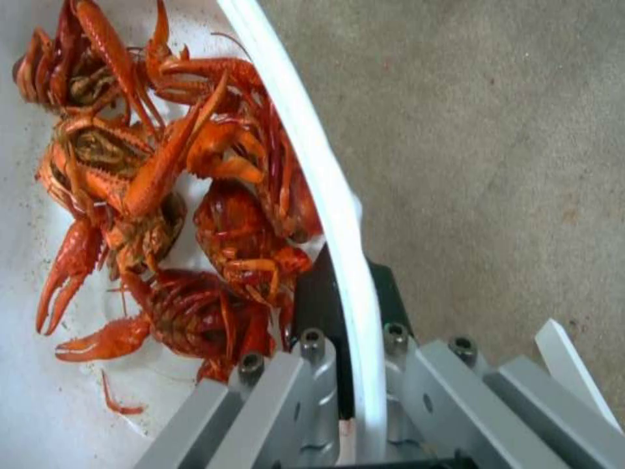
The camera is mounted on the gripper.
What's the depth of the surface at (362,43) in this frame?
64.8 cm
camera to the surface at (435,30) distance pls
60.9 cm
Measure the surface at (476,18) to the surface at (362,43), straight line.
21.2 cm
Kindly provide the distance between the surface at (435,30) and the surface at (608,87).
31.2 cm
